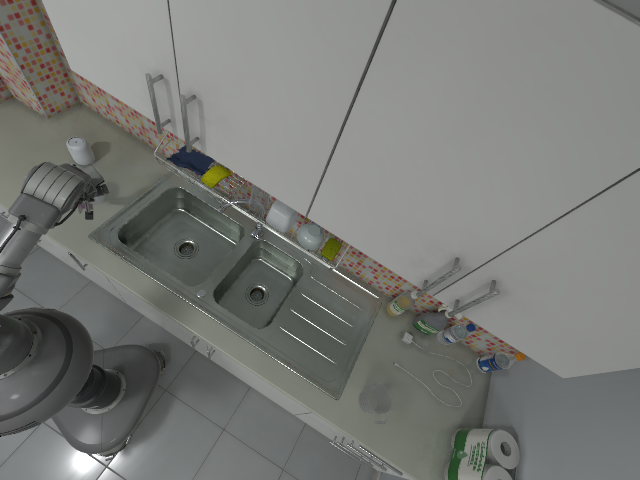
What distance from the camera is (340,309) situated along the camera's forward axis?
4.621ft

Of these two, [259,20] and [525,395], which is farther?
[525,395]

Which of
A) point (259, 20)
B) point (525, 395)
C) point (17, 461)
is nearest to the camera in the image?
point (259, 20)

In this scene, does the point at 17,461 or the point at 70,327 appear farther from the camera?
the point at 17,461

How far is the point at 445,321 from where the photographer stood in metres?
1.321

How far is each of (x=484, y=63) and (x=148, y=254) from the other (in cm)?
149.8

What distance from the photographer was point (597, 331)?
25.78 inches

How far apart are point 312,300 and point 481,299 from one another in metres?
0.814

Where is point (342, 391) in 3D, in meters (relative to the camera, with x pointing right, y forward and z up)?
(0.088, 1.230, -0.595)

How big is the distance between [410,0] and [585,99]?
0.848 feet

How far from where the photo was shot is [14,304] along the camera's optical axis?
181.3 cm

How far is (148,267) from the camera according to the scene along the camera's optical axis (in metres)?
1.276

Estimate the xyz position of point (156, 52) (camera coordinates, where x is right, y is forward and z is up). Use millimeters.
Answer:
(-362, 692, 415)

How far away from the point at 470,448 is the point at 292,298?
0.864m

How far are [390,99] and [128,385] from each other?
1.766 m

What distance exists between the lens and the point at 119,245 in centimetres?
129.0

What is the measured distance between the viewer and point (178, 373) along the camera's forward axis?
1.860 m

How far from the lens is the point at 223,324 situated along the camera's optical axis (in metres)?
1.236

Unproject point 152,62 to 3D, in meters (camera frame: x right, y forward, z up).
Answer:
(-0.385, 0.720, 0.408)

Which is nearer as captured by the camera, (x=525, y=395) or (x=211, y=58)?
(x=211, y=58)

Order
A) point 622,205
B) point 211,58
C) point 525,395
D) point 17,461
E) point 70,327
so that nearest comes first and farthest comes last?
point 622,205 < point 211,58 < point 70,327 < point 525,395 < point 17,461

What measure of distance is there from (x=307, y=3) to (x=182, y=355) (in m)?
1.967

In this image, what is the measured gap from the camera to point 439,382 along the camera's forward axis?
1.356m
